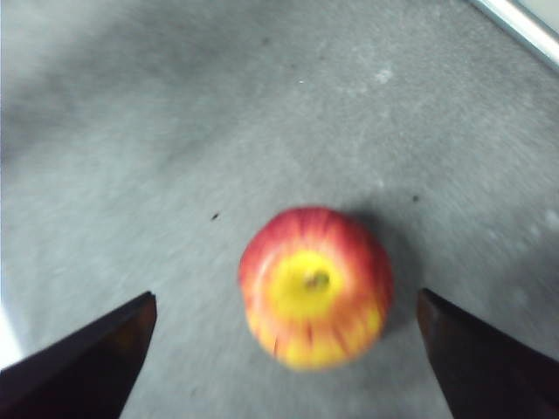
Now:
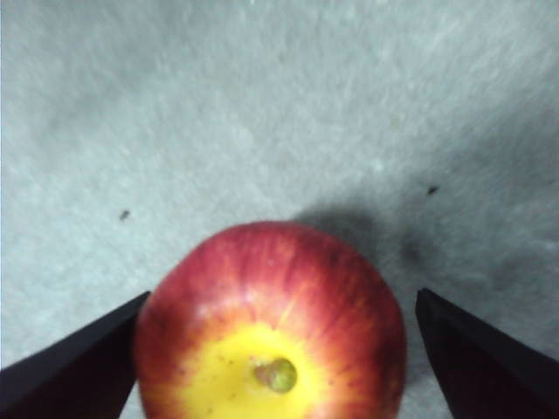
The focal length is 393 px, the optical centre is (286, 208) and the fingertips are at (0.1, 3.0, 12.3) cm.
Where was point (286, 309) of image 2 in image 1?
[324, 242]
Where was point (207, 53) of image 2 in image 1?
[272, 114]
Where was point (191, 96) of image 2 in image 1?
[261, 141]
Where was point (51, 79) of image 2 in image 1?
[170, 130]
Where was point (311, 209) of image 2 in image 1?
[338, 210]
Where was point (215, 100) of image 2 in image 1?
[276, 143]
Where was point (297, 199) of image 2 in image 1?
[328, 205]
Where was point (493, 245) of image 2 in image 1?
[455, 232]
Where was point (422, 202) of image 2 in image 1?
[409, 206]
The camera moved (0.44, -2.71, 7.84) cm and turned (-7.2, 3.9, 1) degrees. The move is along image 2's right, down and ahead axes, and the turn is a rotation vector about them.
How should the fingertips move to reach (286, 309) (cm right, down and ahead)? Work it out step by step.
Same point in image 1: (324, 242)
Lens distortion: small
Without the rotation = (324, 242) rotated by (7.2, -3.9, -1) degrees = (297, 192)
Parallax in y = 192 - 309 = -117 px
Pixels from centre = 192 - 208 = -16 px
Depth = (focal length * move down - pixels from centre * move ahead) / parallax = (393 * (-2.71) - (-16) * 7.84) / (-117) = (-1065.03 - (-125.44)) / (-117) = -939.59 / (-117) = 8.0 cm
Right of the camera = (x - centre x) * depth / focal length = (286 - 286) * 8.0 / 393 = 0.0 cm
Down from the camera = (y - centre y) * depth / focal length = (309 - 208) * 8.0 / 393 = 2.1 cm
Offset = (right, down, depth) - fingertips = (0.0, 2.1, 8.0) - (0.1, 3.0, 12.3) = (-0.1, -0.9, -4.3) cm
Would closing now pinch that exact spot? no
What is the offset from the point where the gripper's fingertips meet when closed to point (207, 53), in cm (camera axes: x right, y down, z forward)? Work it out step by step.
Same point in image 1: (272, 114)
Lens distortion: small
Without the rotation = (272, 114) rotated by (7.2, -3.9, -1) degrees = (242, 60)
Parallax in x = 242 - 207 = 35 px
Pixels from centre = 242 - 286 = -44 px
Depth = (focal length * move right - pixels from centre * move ahead) / parallax = (393 * 0.44 - (-44) * 7.84) / 35 = (172.92 - (-344.96)) / 35 = 517.88 / 35 = 14.8 cm
Right of the camera = (x - centre x) * depth / focal length = (207 - 286) * 14.8 / 393 = -3.0 cm
Down from the camera = (y - centre y) * depth / focal length = (53 - 208) * 14.8 / 393 = -5.8 cm
Offset = (right, down, depth) - fingertips = (-3.0, -5.8, 14.8) - (0.1, 3.0, 12.3) = (-3.1, -8.8, 2.5) cm
Would closing now pinch that exact spot? no
